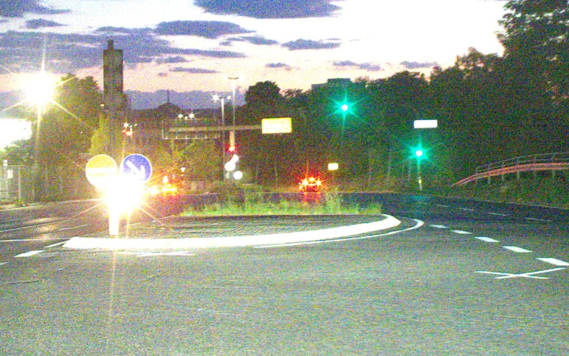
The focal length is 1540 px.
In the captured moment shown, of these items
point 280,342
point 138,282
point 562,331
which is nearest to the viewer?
point 280,342

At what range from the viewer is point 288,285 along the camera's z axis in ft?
63.3

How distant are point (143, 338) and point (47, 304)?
372 centimetres

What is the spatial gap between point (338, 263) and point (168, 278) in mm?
3246

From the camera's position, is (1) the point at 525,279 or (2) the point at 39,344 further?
(1) the point at 525,279

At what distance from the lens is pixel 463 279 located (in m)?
20.3

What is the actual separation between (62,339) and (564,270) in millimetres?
10066

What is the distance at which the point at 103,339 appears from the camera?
1339 centimetres

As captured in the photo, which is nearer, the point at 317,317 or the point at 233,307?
the point at 317,317

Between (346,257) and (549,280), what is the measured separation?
14.6 feet

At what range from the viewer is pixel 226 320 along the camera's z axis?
1531 centimetres

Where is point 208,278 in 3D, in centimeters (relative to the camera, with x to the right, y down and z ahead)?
(-101, 132, 2055)

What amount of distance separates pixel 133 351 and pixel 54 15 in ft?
53.1

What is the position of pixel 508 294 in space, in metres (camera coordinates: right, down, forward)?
(2.60, 1.34, 18.09)

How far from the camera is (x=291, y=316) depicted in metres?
15.6

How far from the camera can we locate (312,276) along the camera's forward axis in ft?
67.9

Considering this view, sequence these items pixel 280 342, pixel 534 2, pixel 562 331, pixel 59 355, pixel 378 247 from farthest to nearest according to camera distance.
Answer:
pixel 534 2 > pixel 378 247 > pixel 562 331 > pixel 280 342 > pixel 59 355

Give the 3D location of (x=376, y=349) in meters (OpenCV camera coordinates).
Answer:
(0.77, 1.42, 12.94)

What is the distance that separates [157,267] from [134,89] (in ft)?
23.9

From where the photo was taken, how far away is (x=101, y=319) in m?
15.2

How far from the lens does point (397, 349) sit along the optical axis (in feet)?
42.5

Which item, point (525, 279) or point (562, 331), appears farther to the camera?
point (525, 279)

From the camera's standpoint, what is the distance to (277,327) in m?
14.5
